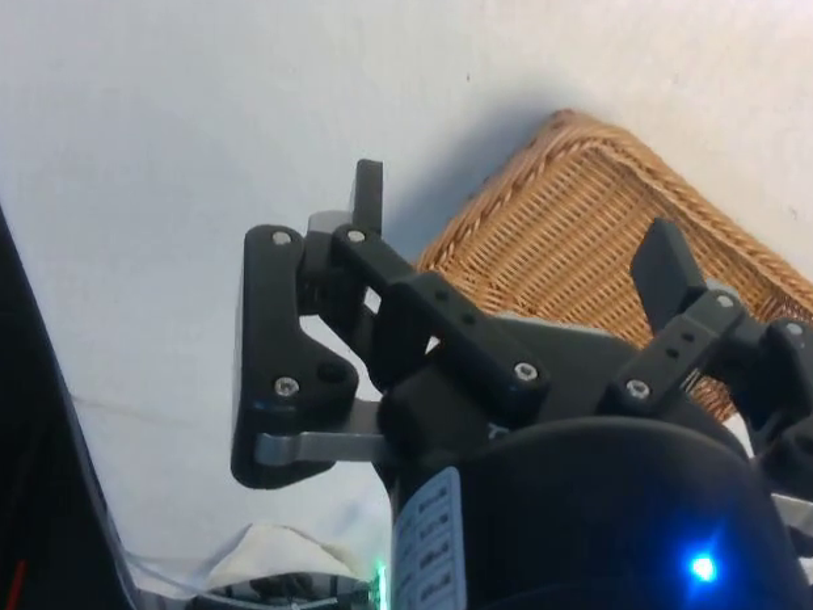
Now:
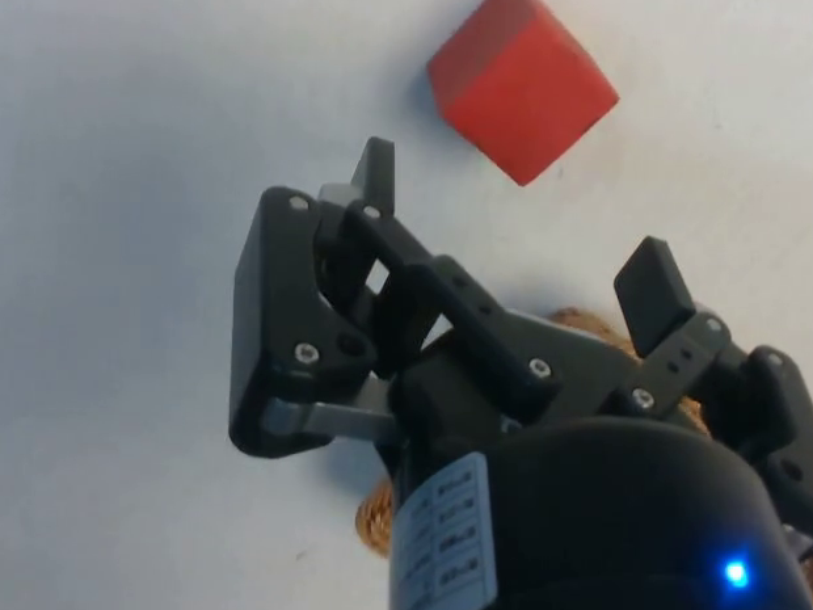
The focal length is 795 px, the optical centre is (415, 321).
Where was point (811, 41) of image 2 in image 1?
out of view
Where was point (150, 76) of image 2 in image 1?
out of view
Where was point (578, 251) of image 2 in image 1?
[569, 54]
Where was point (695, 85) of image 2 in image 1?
out of view
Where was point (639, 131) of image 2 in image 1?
out of view
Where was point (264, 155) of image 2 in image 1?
out of view
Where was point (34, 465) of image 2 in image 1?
[130, 267]
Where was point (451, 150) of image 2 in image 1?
out of view
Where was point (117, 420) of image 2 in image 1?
[192, 226]
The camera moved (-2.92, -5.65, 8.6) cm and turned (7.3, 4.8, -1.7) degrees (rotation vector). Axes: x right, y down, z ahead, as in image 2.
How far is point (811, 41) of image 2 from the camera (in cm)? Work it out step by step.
Same point in image 1: out of view, so can't triangulate
Depth ~ 34.5 cm
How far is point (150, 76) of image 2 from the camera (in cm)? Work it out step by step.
Same point in image 1: out of view, so can't triangulate
Depth ~ 33.0 cm
